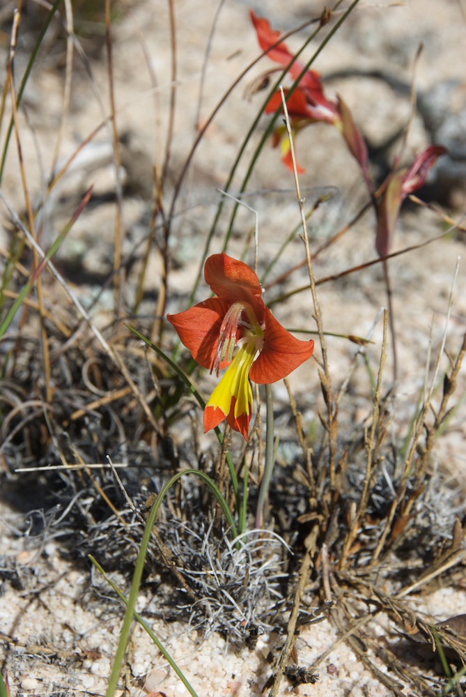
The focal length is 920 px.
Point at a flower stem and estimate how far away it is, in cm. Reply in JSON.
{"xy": [268, 458], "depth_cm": 25.3}
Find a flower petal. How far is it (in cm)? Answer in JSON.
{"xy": [233, 394], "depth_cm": 23.8}
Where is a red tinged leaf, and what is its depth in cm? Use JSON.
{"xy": [399, 194], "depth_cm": 29.3}
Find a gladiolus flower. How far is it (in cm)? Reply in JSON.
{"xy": [241, 333], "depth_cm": 24.3}
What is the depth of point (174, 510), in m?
0.282
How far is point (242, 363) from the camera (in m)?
0.242
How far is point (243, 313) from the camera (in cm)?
24.1
